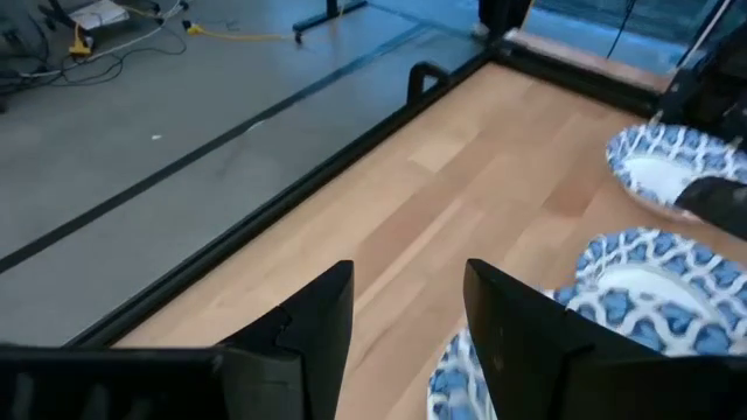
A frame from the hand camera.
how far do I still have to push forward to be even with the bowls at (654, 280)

It's 26.1 cm.

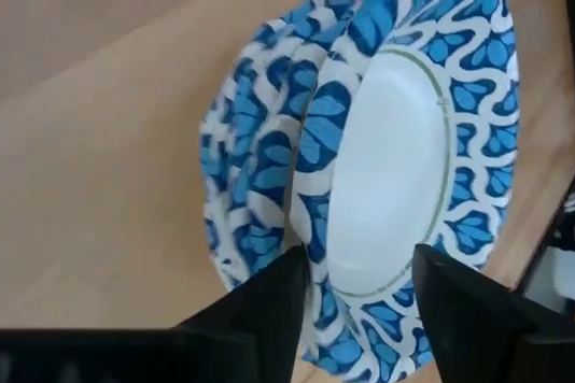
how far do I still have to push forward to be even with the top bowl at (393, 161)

It's 10.8 cm.

